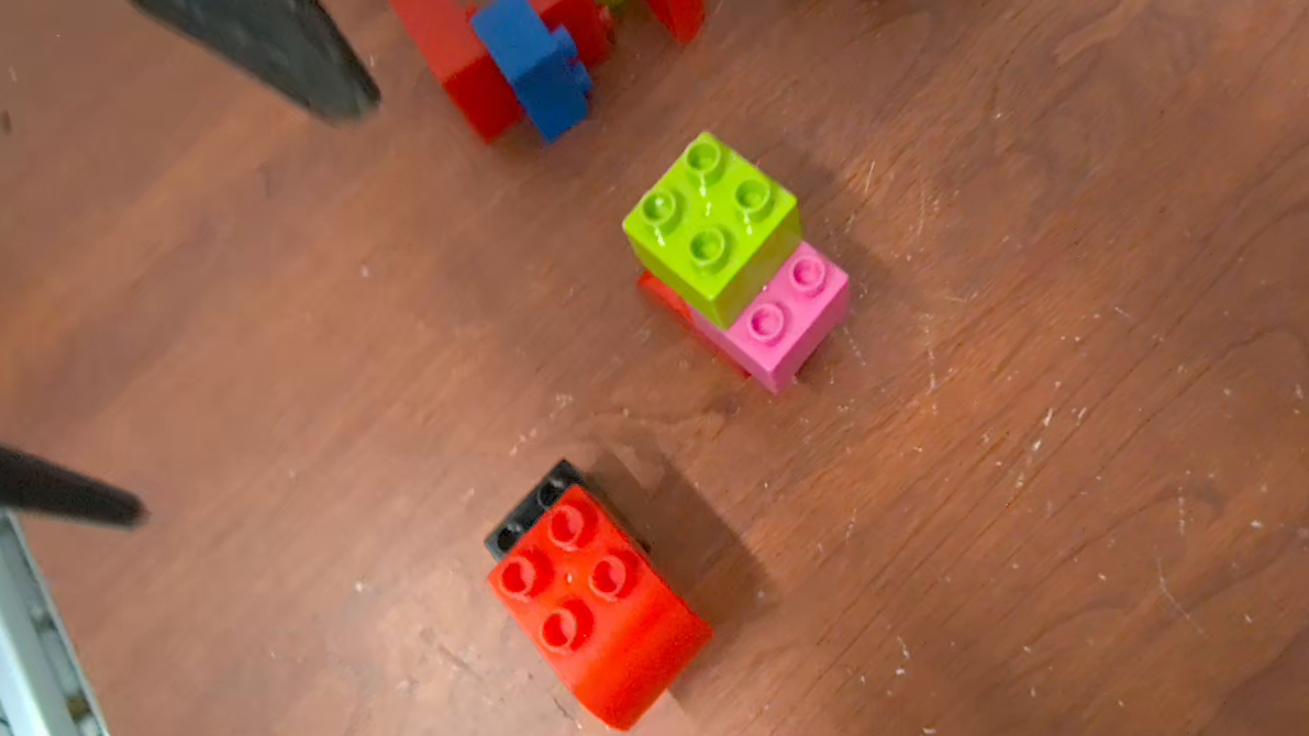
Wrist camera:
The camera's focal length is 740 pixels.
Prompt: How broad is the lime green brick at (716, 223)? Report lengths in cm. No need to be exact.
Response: 3 cm

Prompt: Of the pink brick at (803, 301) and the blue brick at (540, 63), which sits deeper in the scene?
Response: the blue brick

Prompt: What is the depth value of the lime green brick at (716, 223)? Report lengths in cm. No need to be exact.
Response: 18 cm

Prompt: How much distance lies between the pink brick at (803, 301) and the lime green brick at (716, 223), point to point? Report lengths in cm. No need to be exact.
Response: 3 cm

